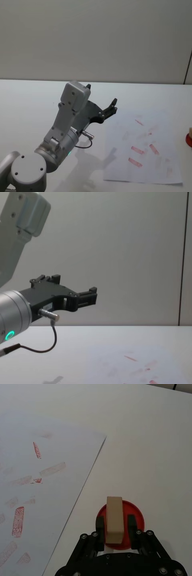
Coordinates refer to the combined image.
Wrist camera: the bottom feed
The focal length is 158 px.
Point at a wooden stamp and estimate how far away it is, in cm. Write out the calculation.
Location: (114, 520)
Endpoints: (114, 543), (115, 496)
Size in the image = sqrt((115 - 114)**2 + (543 - 496)**2) = 47 px
Physical size ~ 5.0 cm
Depth = focal length * physical size / size in the image = 158 * 5.0 / 47 = 16.8 cm
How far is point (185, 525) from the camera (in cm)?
21.5
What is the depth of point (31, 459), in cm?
25.6
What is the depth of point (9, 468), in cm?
25.1
